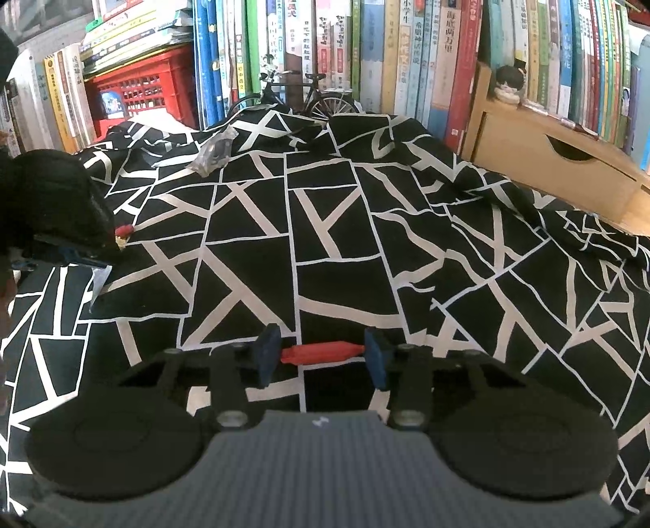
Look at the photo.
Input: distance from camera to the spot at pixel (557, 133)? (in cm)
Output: 24.5
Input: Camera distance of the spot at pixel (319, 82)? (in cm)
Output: 33.3
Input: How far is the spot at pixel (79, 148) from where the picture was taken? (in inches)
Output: 14.5
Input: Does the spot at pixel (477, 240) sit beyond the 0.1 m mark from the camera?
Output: Yes
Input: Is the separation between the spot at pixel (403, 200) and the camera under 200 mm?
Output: No
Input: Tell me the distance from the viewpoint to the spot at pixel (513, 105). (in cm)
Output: 26.0
